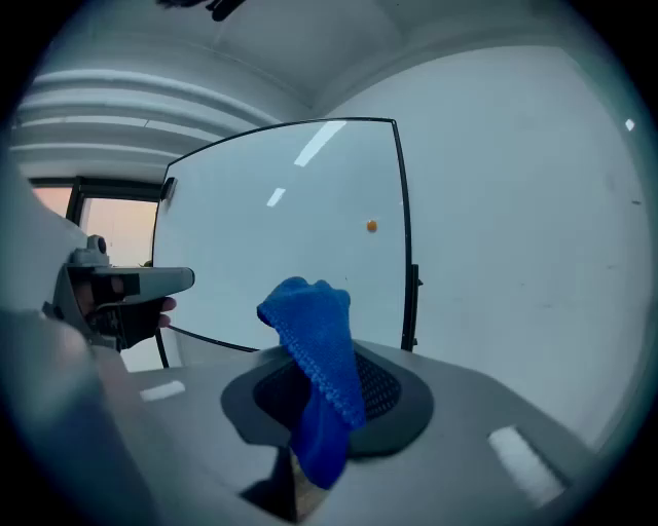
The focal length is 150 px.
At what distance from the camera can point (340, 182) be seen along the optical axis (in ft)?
1.555

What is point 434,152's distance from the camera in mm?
444

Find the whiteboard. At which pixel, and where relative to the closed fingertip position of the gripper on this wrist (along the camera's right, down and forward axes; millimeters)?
[277,226], offset (-164, -168, 379)

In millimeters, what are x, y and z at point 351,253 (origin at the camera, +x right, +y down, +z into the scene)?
(66, -25, 467)

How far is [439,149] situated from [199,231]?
998mm

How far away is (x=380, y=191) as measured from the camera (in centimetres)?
46.6

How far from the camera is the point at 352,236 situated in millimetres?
468

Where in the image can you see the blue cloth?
(313, 339)

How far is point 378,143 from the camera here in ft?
1.547

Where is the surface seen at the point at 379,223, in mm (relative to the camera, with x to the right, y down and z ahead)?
(157, -119, 464)

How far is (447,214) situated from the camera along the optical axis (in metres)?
0.437

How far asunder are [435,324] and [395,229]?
13.43 inches

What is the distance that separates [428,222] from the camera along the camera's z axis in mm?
445

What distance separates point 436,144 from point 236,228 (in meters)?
0.817

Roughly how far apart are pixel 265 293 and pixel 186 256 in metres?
0.419

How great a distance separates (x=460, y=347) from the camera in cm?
42.2
